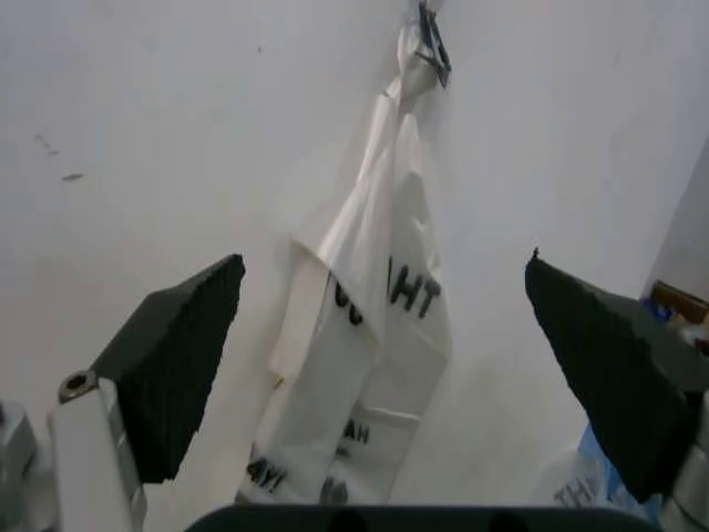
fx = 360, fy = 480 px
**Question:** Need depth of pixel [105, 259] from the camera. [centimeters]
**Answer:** Its depth is about 27.8 cm.

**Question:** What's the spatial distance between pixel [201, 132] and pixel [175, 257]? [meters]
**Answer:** ~0.080 m

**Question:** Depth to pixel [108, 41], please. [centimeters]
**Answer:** 24.7 cm, roughly.

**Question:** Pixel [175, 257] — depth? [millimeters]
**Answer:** Approximately 297 mm.

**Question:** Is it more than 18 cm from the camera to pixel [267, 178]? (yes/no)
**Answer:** Yes.

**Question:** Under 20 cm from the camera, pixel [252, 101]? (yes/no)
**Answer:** No.

